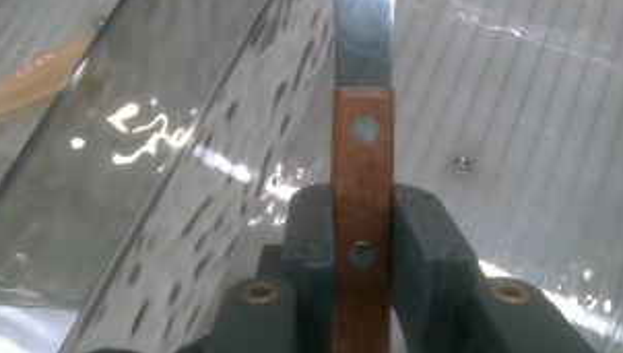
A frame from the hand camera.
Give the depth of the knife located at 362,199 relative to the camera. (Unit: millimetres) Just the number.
85

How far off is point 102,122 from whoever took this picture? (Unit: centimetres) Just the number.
15.4

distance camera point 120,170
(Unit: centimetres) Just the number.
17.1

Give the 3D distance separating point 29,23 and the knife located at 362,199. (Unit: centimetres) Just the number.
24.1

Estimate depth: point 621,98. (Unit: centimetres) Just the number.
19.5

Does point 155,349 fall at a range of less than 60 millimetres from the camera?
no

